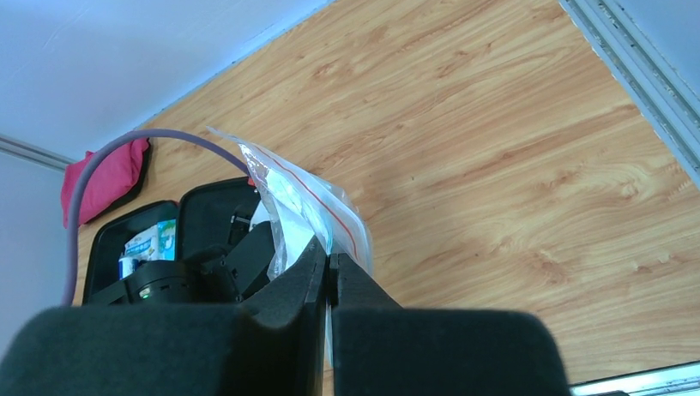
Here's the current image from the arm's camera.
- Please tell me the depth of the spot at (607, 48) as seen from the camera.
- around 46.2 cm
- Looking at this photo, is the spot at (254, 153) or the spot at (400, 230) farther from where the picture was taken?
- the spot at (400, 230)
- In this image, which is closer: the spot at (251, 104) or the spot at (624, 273)?
- the spot at (624, 273)
- closer to camera: the spot at (213, 152) or the spot at (657, 272)?
- the spot at (657, 272)
- How far from the spot at (251, 104) is the spot at (657, 272)?
- around 67.0 cm
